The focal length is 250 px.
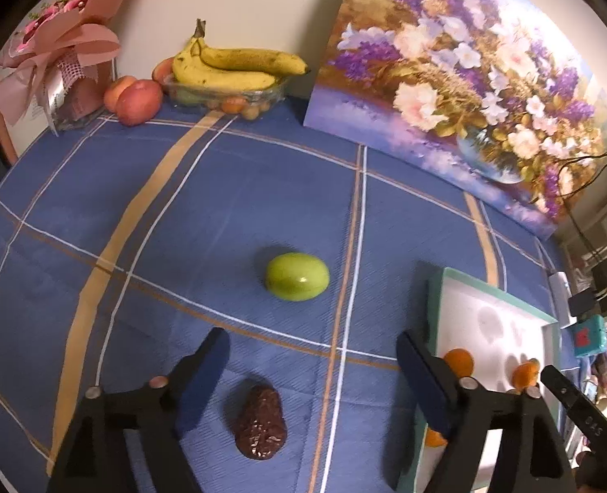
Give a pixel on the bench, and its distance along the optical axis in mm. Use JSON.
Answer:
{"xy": [184, 219], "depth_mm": 224}

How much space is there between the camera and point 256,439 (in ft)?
0.401

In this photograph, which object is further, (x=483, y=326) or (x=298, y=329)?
(x=483, y=326)

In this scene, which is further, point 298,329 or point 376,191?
point 376,191

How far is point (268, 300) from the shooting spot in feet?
0.666

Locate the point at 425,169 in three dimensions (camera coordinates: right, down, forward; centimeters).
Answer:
(19.4, -12.7, 35.6)

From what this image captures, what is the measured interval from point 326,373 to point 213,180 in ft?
0.726

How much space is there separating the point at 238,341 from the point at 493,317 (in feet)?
0.977

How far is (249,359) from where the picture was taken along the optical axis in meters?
0.175

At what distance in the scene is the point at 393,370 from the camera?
0.192 m

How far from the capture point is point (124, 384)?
138 millimetres

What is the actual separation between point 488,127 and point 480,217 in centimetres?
15.1

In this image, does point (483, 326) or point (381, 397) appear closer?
point (381, 397)

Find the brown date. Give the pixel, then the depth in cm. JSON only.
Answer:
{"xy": [260, 428], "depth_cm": 12.8}

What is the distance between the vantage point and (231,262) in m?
0.212

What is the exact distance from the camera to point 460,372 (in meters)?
0.170

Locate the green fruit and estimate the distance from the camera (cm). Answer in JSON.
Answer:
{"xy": [296, 276], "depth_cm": 18.6}

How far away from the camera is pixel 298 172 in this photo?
0.938 feet

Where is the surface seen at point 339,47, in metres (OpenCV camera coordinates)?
(0.045, -0.267, 0.254)

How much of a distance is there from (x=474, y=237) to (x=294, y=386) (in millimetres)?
309
